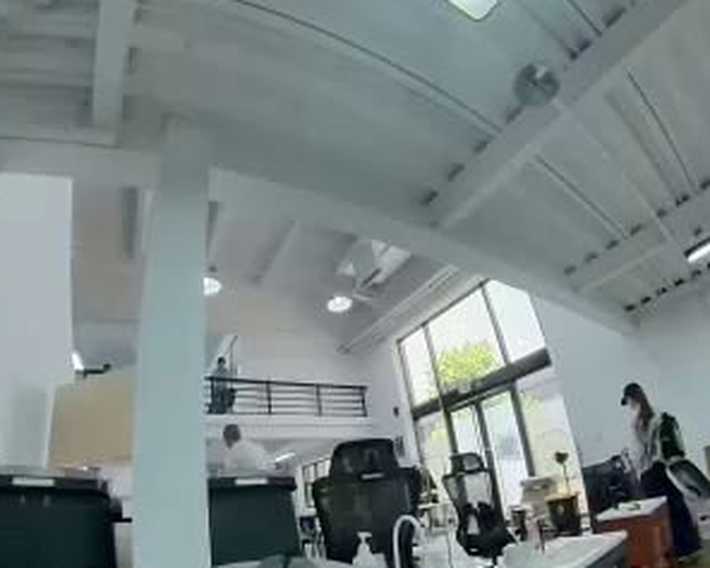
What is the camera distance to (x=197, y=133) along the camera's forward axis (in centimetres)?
164.1

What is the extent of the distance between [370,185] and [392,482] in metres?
1.63

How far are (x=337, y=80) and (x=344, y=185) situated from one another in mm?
563

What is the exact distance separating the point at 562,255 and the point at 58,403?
446.0 centimetres

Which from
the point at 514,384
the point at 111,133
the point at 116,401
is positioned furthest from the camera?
the point at 514,384

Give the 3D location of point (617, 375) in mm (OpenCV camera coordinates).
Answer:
(3591, 1021, 4437)

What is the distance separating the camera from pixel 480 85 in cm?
183.5

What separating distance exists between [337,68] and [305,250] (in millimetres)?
5809

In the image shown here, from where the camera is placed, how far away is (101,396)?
81.43 inches

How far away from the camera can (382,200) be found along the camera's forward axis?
2218mm

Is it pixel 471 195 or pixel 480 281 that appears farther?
pixel 480 281

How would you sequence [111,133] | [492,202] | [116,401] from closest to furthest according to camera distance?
[111,133], [116,401], [492,202]

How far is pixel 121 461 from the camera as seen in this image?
69.76 inches

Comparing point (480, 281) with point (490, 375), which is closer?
point (490, 375)

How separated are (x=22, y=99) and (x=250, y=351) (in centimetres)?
644.3

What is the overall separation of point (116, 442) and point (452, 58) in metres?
2.87

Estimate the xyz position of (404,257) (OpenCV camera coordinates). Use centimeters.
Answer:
(95.2, -51.9, 727.2)

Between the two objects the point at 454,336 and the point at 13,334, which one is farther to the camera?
the point at 454,336

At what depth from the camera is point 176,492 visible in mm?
788

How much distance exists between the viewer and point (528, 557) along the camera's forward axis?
1361mm

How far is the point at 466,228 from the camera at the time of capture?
259.8cm

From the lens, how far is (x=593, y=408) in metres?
4.54

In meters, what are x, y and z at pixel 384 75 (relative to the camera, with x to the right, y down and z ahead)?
(0.163, -0.992, 1.719)
